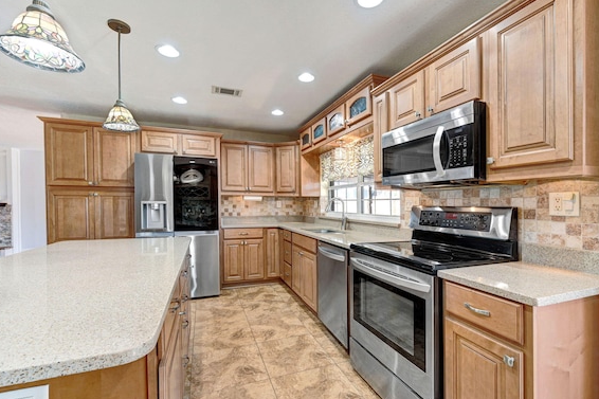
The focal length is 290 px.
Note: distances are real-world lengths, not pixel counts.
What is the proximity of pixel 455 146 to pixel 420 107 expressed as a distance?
17.3 inches

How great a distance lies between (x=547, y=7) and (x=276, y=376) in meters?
2.55

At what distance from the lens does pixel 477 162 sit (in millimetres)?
1498

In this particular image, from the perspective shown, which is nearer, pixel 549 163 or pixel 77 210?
pixel 549 163

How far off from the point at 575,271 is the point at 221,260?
3605 mm

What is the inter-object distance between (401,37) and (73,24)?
87.5 inches

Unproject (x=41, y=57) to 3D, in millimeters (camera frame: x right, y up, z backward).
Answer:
(-1151, 633, -1331)

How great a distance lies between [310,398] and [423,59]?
228cm

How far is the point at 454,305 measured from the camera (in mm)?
1305

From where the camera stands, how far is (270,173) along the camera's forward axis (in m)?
4.44

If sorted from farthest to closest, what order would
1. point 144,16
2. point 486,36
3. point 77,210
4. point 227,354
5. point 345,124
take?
point 77,210
point 345,124
point 227,354
point 144,16
point 486,36

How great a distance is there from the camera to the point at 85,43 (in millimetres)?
2187

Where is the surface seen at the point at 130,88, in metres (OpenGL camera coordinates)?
(-1.71, 1.12, -2.99)

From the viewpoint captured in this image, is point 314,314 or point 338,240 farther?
point 314,314

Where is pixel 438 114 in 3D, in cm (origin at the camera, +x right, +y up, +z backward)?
(84, 51, -172)

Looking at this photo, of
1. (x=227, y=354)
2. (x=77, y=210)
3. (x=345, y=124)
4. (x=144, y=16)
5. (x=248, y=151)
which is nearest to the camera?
(x=144, y=16)

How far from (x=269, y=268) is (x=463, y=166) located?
126 inches

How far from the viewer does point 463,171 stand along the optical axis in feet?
5.04

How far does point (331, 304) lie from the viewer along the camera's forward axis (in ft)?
8.21

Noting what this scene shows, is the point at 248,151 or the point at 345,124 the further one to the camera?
the point at 248,151

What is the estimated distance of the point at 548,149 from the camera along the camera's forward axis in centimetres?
124

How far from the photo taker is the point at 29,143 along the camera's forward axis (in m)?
5.75

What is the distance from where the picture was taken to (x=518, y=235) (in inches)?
62.7
